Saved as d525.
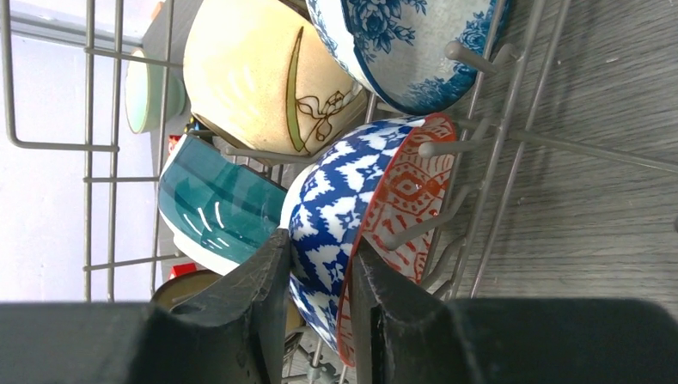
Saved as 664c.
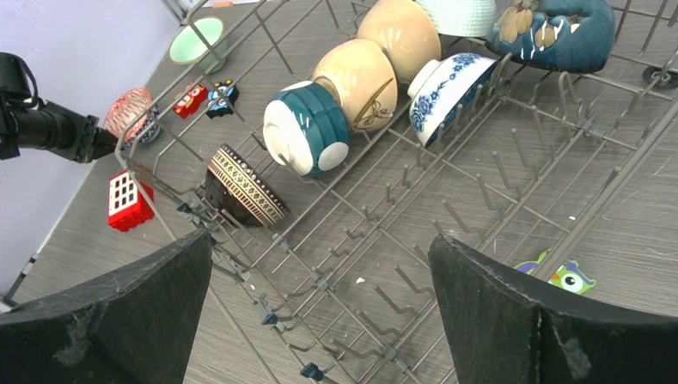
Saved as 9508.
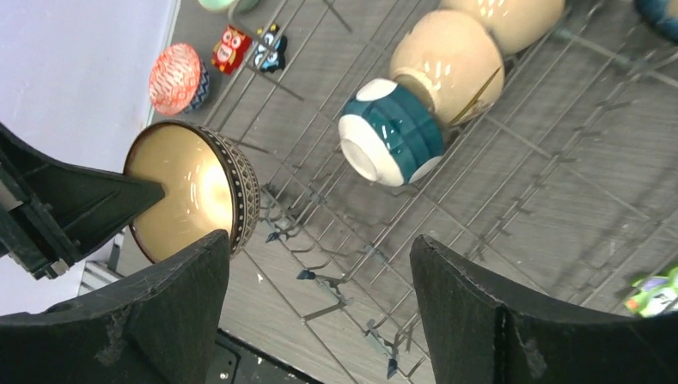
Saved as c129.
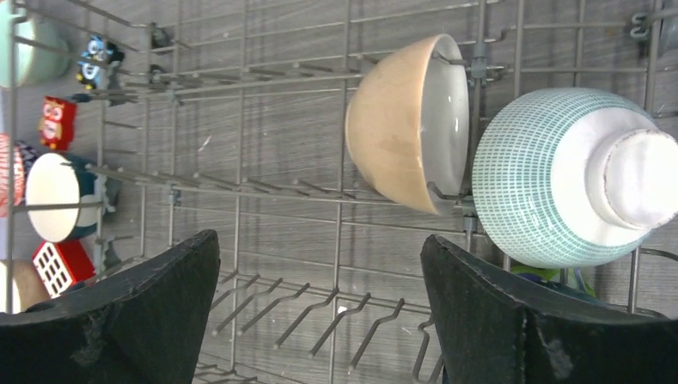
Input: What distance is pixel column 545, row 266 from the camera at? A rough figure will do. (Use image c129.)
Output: 0.22 metres
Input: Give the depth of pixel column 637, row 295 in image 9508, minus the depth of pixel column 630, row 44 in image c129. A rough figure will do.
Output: 0.08 metres
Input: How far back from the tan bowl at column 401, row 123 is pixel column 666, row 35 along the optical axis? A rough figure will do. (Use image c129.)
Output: 0.05 metres
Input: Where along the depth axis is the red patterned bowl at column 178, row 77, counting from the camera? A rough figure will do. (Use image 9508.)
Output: 0.59 metres
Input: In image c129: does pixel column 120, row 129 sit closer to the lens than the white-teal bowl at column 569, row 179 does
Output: No
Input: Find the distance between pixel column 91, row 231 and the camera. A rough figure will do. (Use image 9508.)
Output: 0.25 metres
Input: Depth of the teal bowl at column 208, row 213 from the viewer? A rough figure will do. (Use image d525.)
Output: 0.19 metres
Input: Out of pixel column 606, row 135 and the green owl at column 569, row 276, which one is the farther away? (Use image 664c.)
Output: Pixel column 606, row 135
